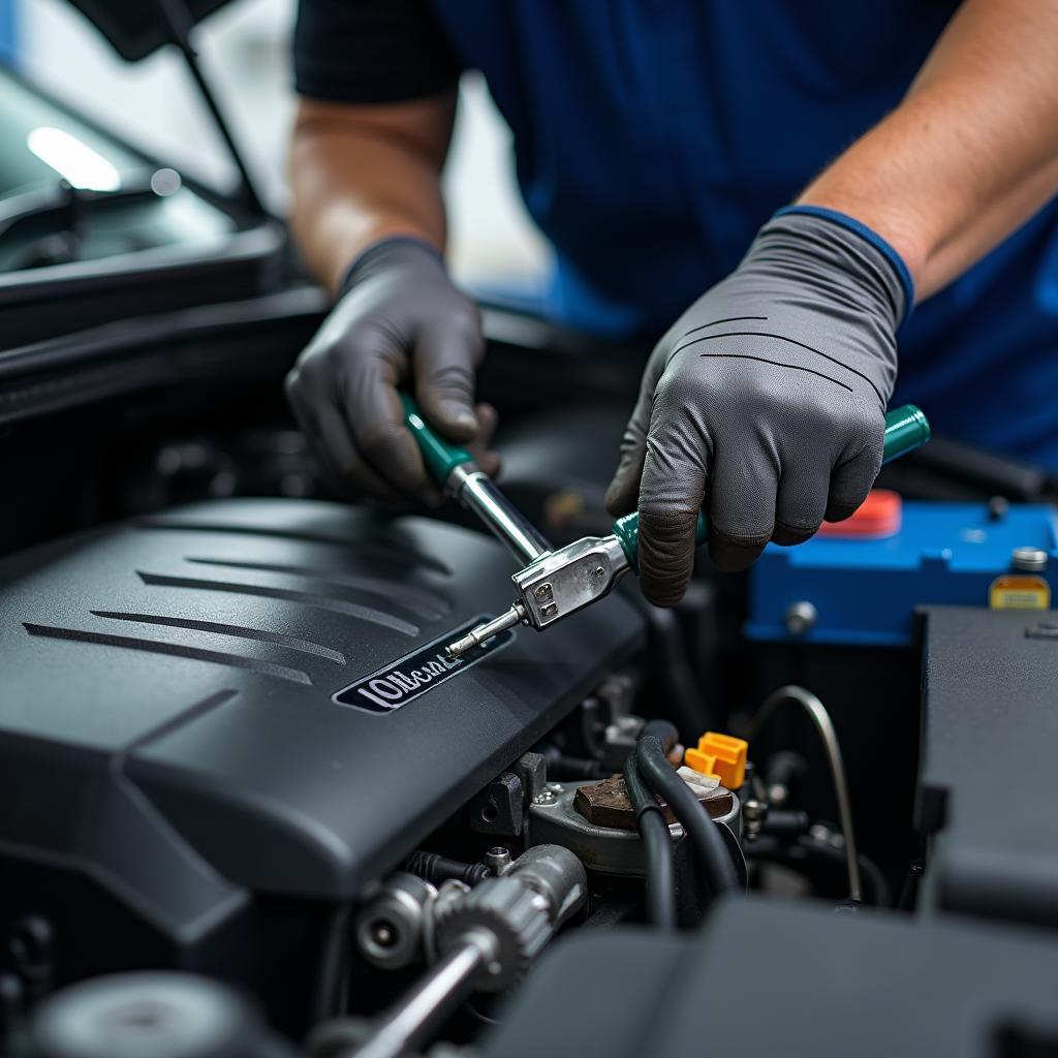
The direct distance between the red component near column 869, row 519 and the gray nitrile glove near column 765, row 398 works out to 173 mm.
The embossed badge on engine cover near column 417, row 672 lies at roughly 765 mm from the camera.
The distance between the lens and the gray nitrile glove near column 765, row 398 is 792 mm.
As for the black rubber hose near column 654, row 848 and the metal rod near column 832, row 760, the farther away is the metal rod.
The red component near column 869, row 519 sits 942 mm from the camera.
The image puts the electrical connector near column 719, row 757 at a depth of 780 mm.
